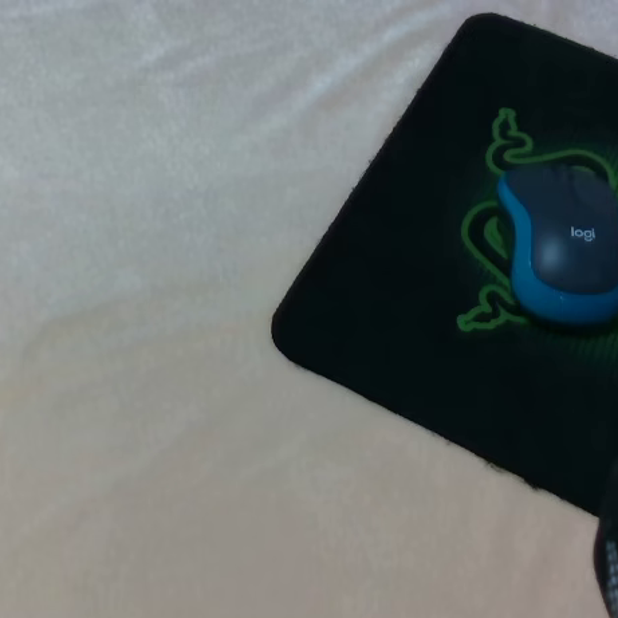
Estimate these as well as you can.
claw tip to the mouse @ (563, 228) distance ... 30 centimetres.
